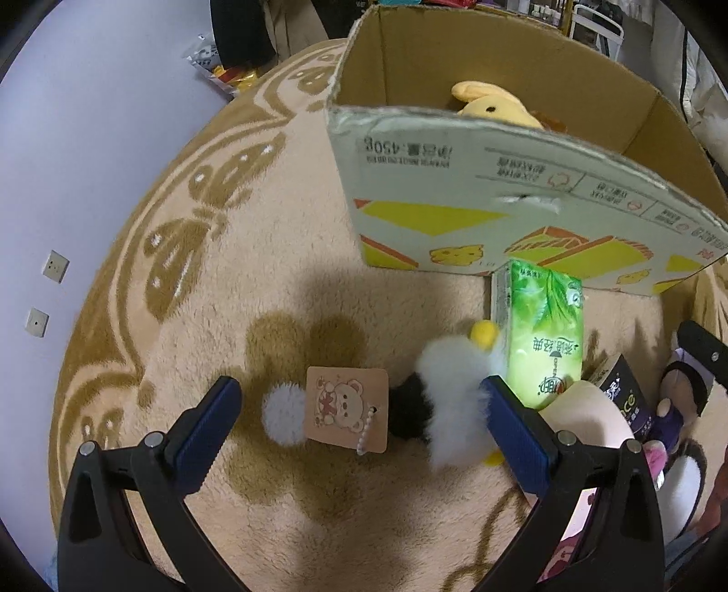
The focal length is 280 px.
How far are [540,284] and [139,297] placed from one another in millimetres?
300

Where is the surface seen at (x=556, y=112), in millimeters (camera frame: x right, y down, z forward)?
(161, -151, 148)

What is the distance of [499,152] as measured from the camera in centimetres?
6.5

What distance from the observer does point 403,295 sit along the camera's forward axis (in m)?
0.162

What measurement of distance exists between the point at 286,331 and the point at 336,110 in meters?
0.127

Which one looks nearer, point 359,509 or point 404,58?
point 359,509

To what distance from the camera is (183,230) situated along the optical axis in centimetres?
21.2

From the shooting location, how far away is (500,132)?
0.189ft

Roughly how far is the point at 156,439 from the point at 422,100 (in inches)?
10.10

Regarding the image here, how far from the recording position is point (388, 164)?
79 millimetres

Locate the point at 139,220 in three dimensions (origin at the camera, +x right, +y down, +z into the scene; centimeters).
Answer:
(-24.9, -8.7, 23.5)

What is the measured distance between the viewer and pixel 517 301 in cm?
12.1

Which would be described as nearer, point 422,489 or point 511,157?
point 511,157

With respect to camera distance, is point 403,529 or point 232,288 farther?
point 232,288

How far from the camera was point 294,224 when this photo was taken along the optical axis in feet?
0.612

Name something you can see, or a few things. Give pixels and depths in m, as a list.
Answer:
- white pom-pom [283,419]: 0.144 m
- bear-print cardboard tag [347,408]: 0.128 m
- cardboard box [455,191]: 0.088 m
- green tissue pack [544,337]: 0.114 m
- beige rug [273,255]: 0.180 m
- yellow plush [494,107]: 0.134 m

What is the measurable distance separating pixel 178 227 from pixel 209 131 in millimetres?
167

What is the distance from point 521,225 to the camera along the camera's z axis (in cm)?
9.9
